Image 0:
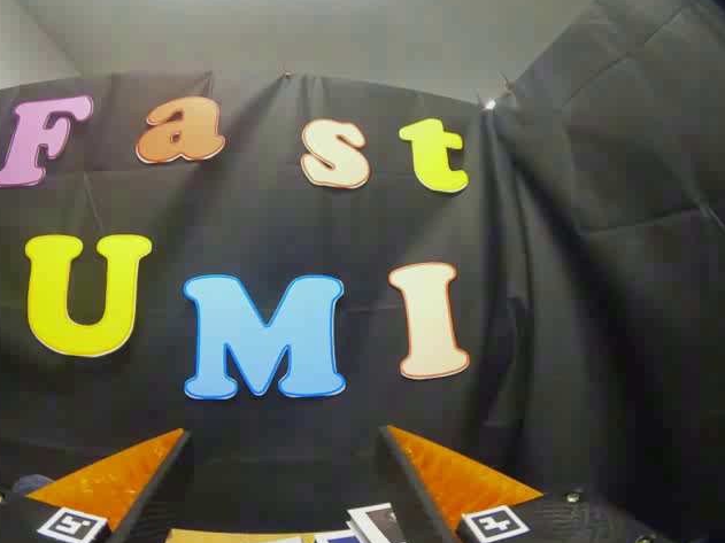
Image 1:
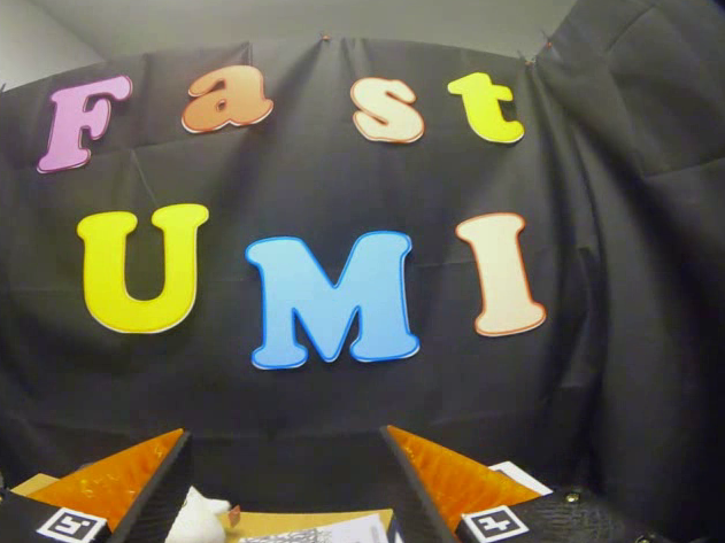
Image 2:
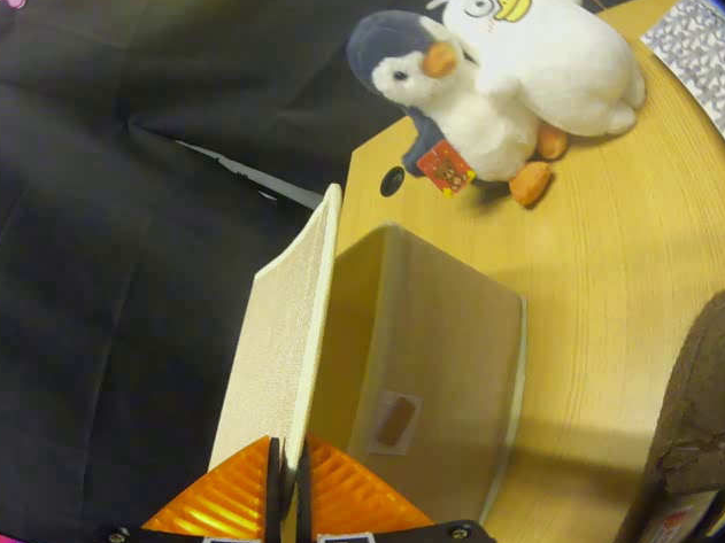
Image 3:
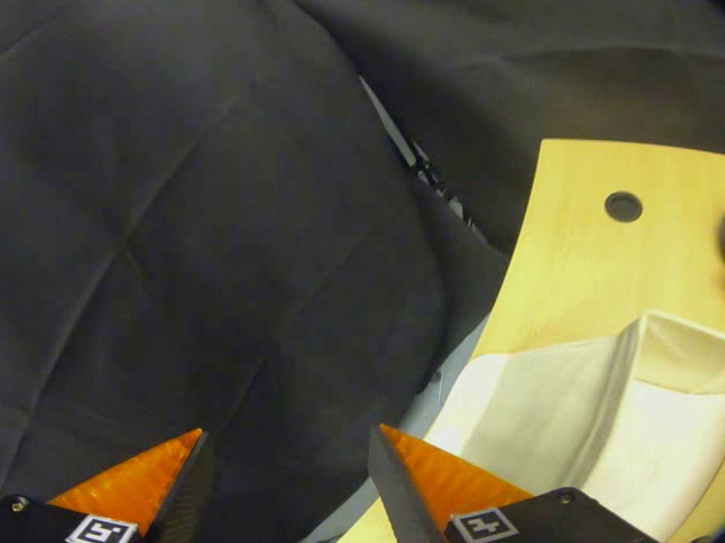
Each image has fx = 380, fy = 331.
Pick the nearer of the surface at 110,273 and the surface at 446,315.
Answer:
surface at 110,273
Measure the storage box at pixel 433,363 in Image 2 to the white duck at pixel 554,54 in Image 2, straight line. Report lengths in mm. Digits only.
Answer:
296
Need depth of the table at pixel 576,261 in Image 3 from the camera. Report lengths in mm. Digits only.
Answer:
431
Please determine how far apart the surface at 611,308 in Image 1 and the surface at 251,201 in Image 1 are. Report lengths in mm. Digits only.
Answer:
864
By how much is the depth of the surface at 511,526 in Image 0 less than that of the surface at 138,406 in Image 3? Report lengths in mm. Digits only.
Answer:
433
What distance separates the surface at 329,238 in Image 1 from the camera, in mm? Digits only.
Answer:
808
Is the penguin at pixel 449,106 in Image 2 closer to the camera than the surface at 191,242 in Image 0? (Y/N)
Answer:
Y
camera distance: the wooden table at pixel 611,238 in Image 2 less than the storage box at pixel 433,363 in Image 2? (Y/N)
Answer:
N
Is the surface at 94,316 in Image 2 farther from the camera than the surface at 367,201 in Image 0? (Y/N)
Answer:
N
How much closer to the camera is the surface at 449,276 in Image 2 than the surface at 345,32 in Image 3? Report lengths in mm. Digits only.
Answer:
299
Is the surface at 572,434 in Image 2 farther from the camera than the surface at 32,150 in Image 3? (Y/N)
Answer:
N
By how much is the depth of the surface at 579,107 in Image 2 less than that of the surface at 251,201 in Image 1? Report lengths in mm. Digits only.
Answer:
526
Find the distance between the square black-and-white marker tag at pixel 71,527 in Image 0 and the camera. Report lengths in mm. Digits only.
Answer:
46
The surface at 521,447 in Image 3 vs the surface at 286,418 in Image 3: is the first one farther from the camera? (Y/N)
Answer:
N
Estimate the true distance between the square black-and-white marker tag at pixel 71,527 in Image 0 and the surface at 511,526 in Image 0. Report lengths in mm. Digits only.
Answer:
105
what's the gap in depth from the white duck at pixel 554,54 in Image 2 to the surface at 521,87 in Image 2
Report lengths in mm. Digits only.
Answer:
41
